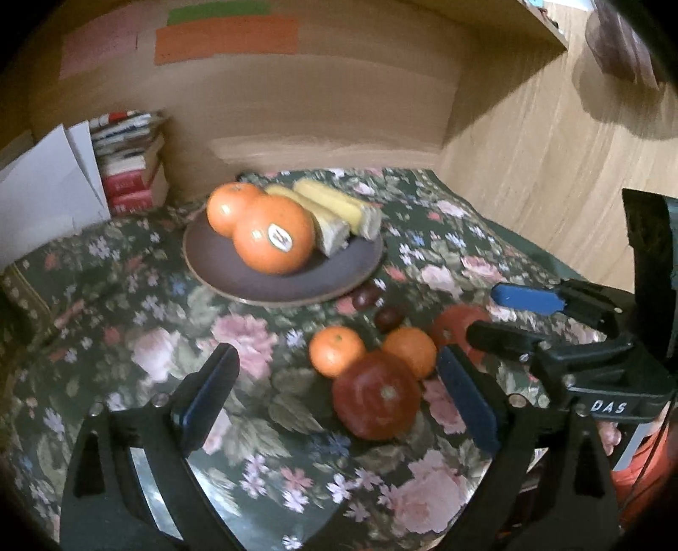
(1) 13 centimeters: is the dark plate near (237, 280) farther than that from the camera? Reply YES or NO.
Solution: YES
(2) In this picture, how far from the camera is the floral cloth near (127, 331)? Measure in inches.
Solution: ~6.0 inches
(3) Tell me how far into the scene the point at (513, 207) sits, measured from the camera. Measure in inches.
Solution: ~13.6 inches
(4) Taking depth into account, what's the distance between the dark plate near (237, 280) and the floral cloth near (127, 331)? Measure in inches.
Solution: ~4.2 inches
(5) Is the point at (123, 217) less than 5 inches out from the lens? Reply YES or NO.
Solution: NO
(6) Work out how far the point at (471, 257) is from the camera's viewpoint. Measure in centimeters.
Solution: ~28.8 centimeters
